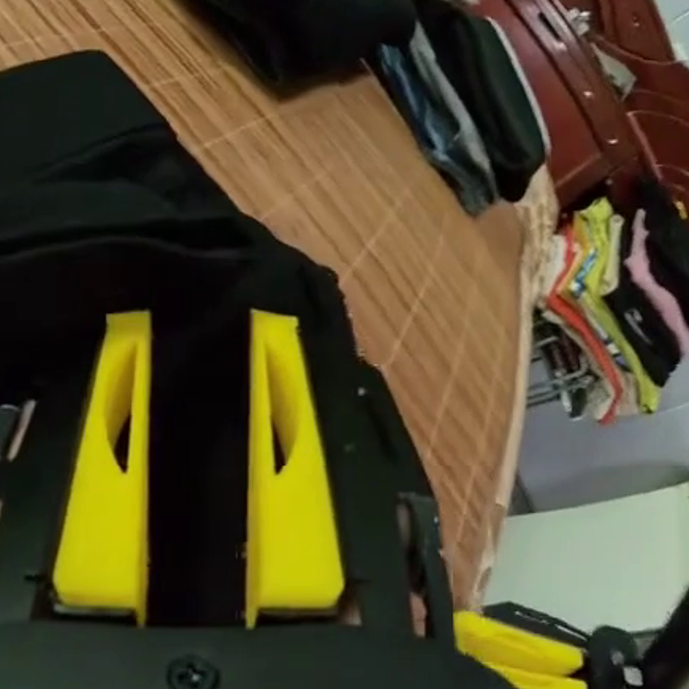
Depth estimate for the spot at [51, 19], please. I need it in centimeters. 21.6 centimeters
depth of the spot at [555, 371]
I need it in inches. 48.5 inches
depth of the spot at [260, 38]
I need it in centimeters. 35.0 centimeters
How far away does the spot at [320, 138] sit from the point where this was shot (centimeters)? 43.6 centimeters
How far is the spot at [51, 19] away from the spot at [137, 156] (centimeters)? 16.7 centimeters
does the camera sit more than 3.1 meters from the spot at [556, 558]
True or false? false
